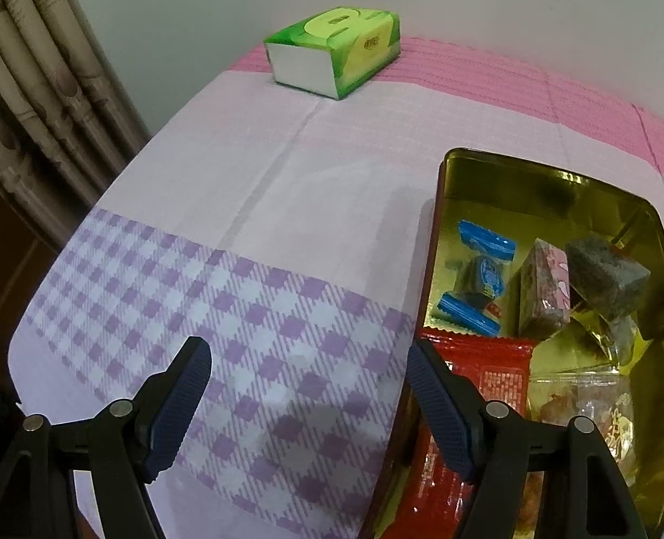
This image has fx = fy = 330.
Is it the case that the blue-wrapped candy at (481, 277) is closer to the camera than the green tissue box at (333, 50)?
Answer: Yes
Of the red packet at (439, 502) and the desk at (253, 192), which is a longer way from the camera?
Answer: The desk
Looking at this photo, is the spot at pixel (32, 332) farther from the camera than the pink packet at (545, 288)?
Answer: Yes
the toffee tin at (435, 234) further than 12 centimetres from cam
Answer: Yes
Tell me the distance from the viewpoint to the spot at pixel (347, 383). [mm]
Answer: About 183 millimetres
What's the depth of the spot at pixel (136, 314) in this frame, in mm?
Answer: About 220 millimetres
